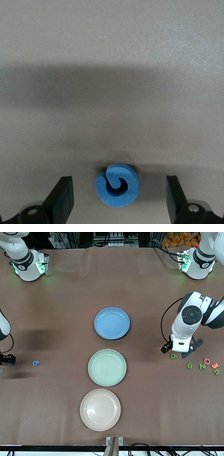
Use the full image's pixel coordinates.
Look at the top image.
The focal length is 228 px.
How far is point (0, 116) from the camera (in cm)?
16.6
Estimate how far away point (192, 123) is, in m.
0.17
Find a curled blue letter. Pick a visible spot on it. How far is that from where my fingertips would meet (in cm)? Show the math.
Where the fingertips would meet: at (119, 185), depth ~ 16.4 cm
Curled blue letter: at (117, 185), depth ~ 16.4 cm
Ahead = object depth - fingertip depth = 16.4 - 16.4 = 0.0 cm
Right of the fingertips ~ -0.1 cm
Down from the fingertips ~ 0.0 cm
Distance = sqrt(ahead**2 + right**2 + down**2) = sqrt(0.0**2 + (-0.1)**2 + 0.0**2) = 0.1 cm
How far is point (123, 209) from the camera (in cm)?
17.5
